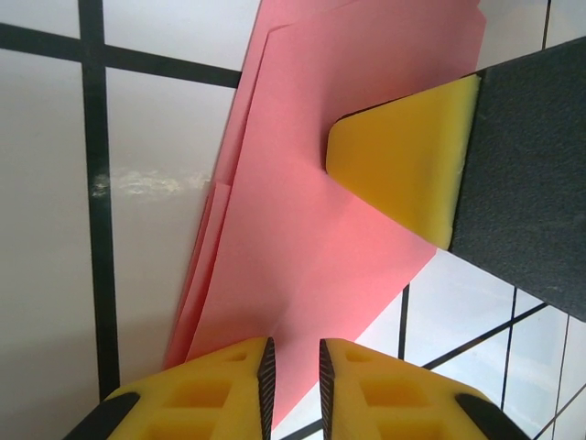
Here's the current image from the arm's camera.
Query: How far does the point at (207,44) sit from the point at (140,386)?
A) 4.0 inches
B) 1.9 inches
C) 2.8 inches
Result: C)
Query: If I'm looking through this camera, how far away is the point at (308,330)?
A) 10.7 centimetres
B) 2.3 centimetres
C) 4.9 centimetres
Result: A)
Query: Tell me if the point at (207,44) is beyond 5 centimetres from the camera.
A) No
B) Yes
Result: B)
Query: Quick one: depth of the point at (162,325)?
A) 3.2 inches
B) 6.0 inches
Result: A)
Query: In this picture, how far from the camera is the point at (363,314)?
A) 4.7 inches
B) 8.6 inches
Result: A)
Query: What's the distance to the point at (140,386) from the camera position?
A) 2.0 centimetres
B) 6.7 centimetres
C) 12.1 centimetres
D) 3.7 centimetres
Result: B)
